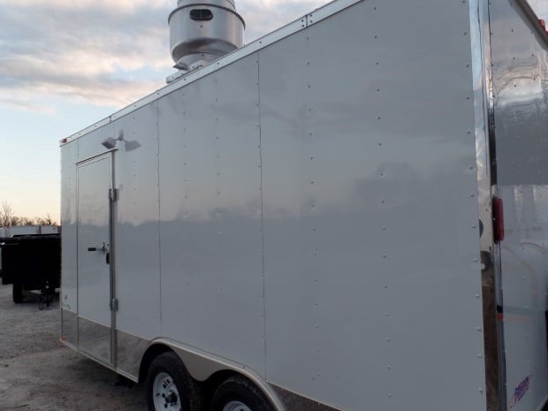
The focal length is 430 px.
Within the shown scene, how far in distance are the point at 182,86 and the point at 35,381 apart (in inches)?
174

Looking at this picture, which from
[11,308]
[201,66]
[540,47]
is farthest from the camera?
[11,308]

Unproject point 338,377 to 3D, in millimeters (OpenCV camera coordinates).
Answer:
(337, 893, 2235)

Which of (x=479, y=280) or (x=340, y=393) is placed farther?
(x=340, y=393)

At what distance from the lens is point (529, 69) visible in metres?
2.46

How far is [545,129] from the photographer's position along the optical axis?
8.82 feet

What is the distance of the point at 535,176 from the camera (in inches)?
95.7

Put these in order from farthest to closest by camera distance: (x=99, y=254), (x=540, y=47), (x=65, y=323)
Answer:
(x=65, y=323) → (x=99, y=254) → (x=540, y=47)

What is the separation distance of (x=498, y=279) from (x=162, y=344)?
2.77m

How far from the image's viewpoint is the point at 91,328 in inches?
192

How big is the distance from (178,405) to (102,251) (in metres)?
1.89

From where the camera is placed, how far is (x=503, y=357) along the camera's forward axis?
1811 millimetres

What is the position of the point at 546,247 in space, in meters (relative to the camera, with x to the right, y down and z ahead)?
(1.62, 0.25, 2.56)

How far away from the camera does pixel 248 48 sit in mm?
2873

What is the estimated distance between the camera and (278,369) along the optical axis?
8.40 feet

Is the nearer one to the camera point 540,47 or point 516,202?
point 516,202

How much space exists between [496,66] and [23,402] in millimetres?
5502

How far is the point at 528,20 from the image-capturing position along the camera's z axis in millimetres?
2455

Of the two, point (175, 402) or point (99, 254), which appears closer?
point (175, 402)

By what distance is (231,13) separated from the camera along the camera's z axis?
492 cm

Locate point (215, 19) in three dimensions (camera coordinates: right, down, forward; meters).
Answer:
(-0.64, -2.04, 4.75)

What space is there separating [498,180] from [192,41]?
3.83 m

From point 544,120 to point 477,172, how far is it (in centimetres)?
132
